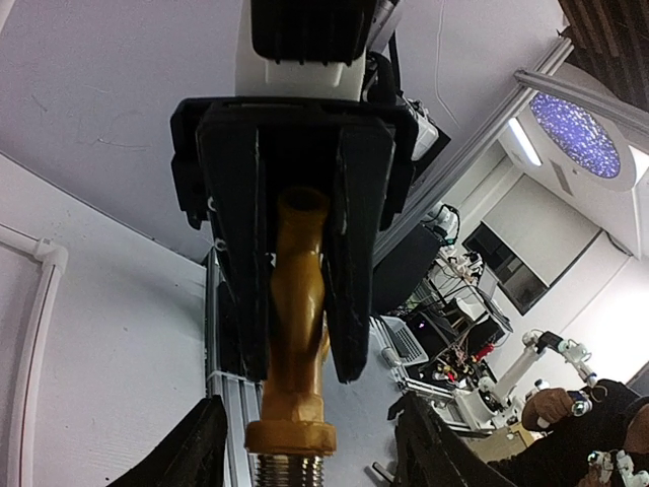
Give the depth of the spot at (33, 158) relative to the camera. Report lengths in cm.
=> 48.0cm
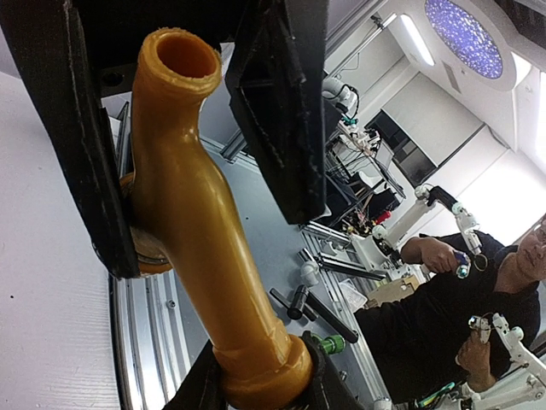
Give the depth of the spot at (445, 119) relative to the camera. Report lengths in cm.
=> 407.1cm
